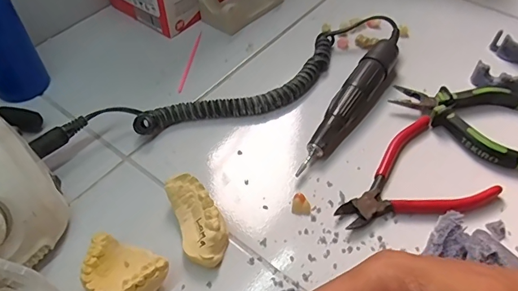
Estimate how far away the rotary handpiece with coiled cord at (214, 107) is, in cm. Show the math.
Opposite edges: (41, 156), (398, 35)
Real span across the line of sight ≈ 32.7 cm
Apparent span = √((398 − 41)² + (156 − 35)²) = 377 px
Focal length ≈ 430 px
Depth = focal length × real span / apparent span = 430 × 32.7 / 377 = 37.3 cm
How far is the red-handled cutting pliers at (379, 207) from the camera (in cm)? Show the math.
Opposite edges: (430, 117), (334, 215)
Real span across the line of sight ≈ 10.8 cm
Apparent span = √((430 − 334)² + (215 − 117)²) = 137 px
Depth = focal length × real span / apparent span = 430 × 10.8 / 137 = 33.9 cm
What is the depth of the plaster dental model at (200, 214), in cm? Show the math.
Opposite edges: (185, 173), (214, 267)
Real span across the line of sight ≈ 7.2 cm
Apparent span = √((214 − 185)² + (267 − 173)²) = 98 px
Depth = focal length × real span / apparent span = 430 × 7.2 / 98 = 31.6 cm
